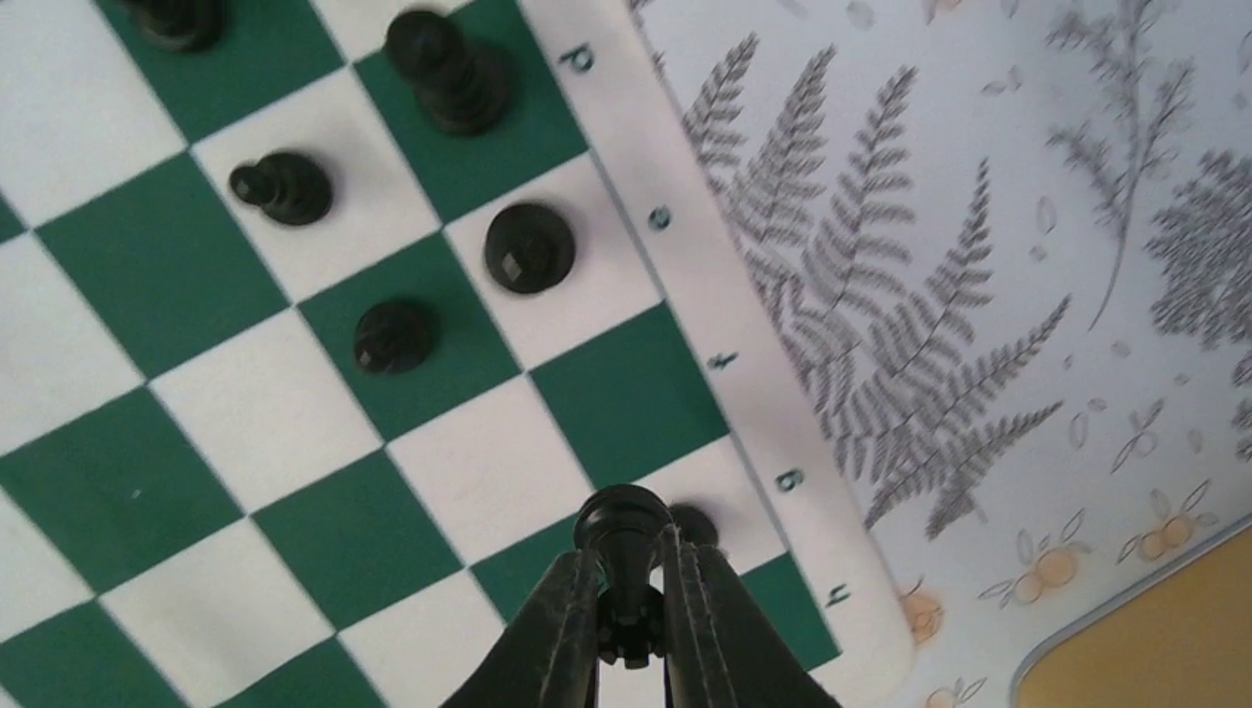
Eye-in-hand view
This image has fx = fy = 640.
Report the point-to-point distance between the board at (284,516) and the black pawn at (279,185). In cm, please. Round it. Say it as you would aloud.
Eight centimetres.
